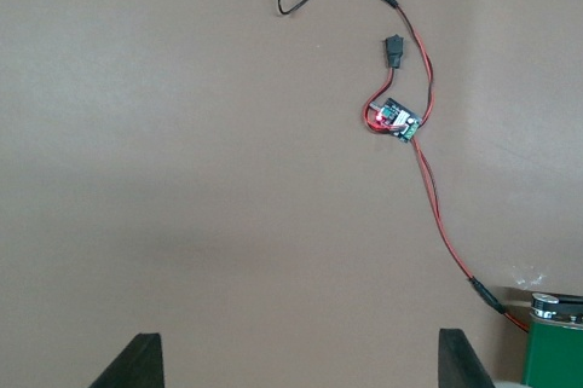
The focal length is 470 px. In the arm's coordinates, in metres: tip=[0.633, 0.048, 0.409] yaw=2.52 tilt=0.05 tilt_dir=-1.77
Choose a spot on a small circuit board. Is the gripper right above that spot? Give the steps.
Small circuit board: at (392, 116)
Going straight down, the gripper lands at: (332, 200)
Gap right in the image ≈ 0.075 m
Gap up in the image ≈ 0.102 m
Image right, in the arm's axes = (cos(yaw), sin(yaw)) = (cos(2.52), sin(2.52)) = (-0.813, 0.582)
Image up, in the arm's axes = (-sin(yaw), cos(yaw)) = (-0.582, -0.813)
Move = gap right × image right + gap up × image up = 0.075 × (-0.813, 0.582) + 0.102 × (-0.582, -0.813) = (-0.120, -0.039) m
Goal = tip + move = (0.633, 0.048) + (-0.120, -0.039) = (0.513, 0.009) m
Length of the move = √((-0.120)² + (-0.039)²) = 0.126 m
Lined up (within 0.02 m)? 0.126 ≥ 0.02, so no
